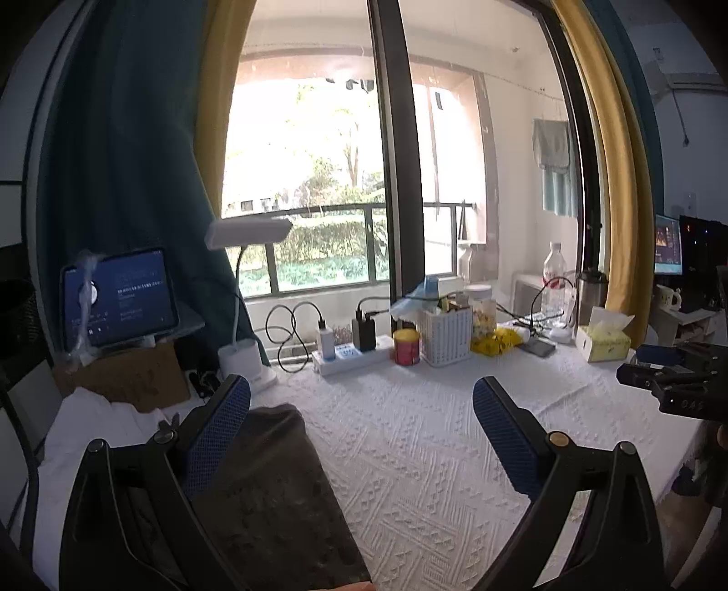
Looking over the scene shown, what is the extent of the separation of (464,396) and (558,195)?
6.058 feet

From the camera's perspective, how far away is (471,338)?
570 mm

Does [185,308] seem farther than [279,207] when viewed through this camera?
No

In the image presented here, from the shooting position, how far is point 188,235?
1.393ft

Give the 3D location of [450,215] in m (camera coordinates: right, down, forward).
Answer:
(0.761, -0.746, 2.259)

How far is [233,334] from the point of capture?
1.691ft

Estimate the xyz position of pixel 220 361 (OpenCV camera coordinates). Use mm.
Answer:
(-275, 115, 485)

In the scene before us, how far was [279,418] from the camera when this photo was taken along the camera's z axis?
0.38m

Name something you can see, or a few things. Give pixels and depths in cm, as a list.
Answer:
- garment (269, 496): 24.7 cm

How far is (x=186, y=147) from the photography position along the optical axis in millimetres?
349

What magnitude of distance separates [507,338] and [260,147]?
184.3 centimetres

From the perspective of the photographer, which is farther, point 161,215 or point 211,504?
point 161,215

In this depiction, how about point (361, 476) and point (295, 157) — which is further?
point (295, 157)

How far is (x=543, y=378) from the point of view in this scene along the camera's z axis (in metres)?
0.44

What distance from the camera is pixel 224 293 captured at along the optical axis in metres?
0.48

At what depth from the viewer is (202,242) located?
1.424 ft

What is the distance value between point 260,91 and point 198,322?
6.088ft

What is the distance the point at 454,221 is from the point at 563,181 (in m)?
1.04
